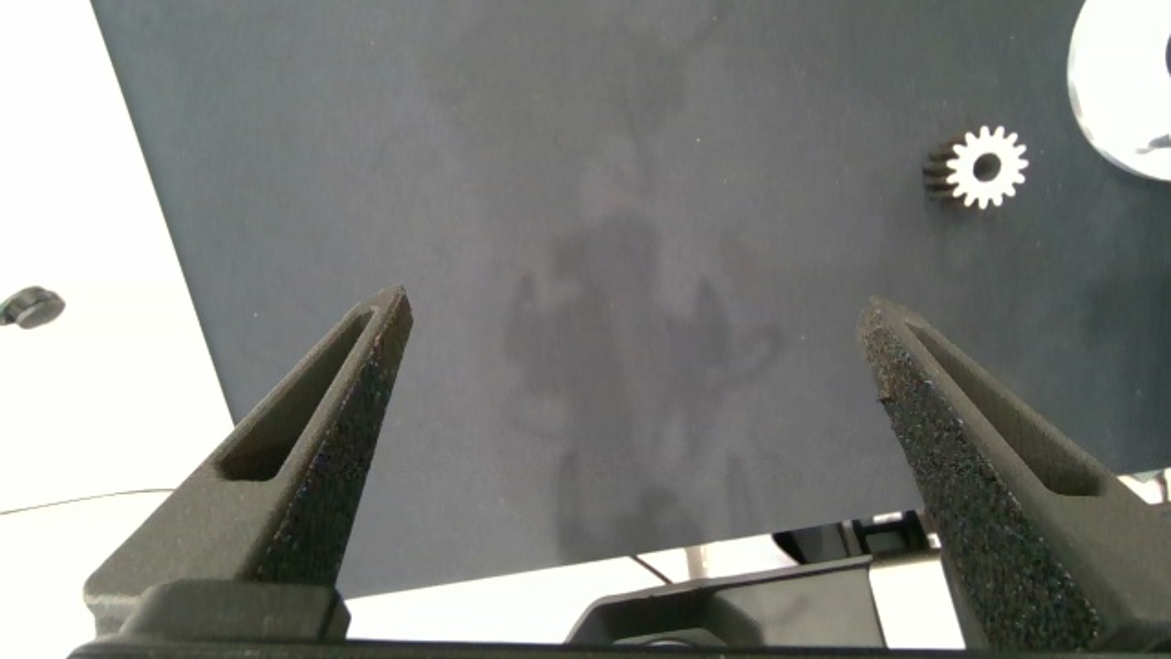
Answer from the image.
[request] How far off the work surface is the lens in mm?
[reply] 357
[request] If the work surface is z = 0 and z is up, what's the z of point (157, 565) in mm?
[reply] 299
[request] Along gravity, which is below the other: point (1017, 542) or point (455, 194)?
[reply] point (455, 194)
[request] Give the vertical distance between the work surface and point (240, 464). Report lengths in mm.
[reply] 283
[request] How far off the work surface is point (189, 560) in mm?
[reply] 298
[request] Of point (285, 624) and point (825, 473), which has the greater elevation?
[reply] point (285, 624)
